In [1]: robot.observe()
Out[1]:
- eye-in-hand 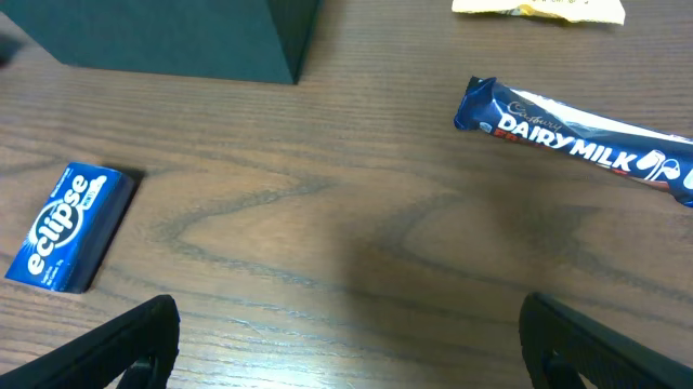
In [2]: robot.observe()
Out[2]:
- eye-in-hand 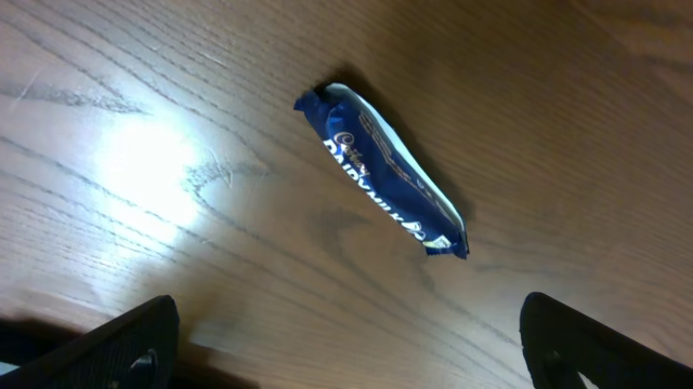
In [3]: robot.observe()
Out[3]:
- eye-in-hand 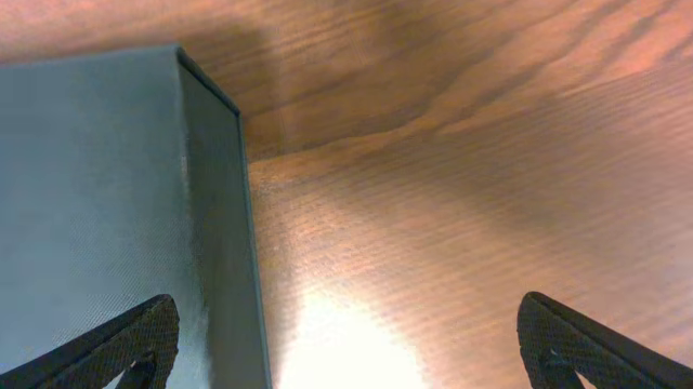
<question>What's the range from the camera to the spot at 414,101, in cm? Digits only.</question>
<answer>20.8</answer>
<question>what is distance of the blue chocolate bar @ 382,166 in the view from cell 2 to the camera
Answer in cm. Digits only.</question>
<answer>21.6</answer>
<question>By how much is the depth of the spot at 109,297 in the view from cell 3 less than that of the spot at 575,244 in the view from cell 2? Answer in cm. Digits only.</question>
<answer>15.6</answer>
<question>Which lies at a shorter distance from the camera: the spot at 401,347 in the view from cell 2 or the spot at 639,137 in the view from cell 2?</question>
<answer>spot at 639,137 in the view from cell 2</answer>
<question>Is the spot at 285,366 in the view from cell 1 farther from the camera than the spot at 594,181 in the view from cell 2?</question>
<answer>No</answer>
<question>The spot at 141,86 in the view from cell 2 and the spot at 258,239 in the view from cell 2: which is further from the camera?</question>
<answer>spot at 258,239 in the view from cell 2</answer>
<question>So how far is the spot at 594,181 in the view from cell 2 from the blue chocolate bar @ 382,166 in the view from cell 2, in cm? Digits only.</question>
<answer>16.7</answer>
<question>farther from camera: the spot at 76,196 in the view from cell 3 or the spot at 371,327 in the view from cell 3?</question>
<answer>spot at 371,327 in the view from cell 3</answer>
